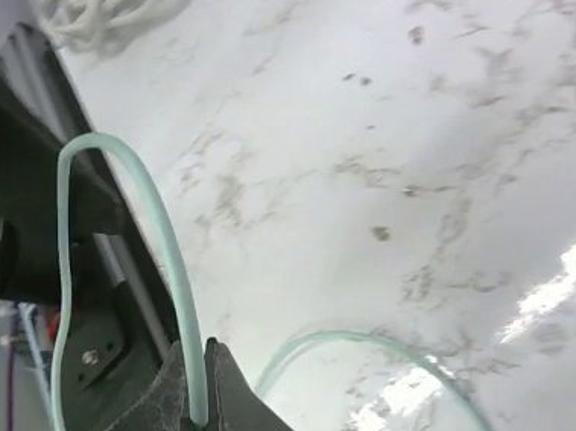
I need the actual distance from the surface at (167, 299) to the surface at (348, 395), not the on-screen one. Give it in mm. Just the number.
151

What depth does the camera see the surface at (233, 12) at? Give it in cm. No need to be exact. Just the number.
42

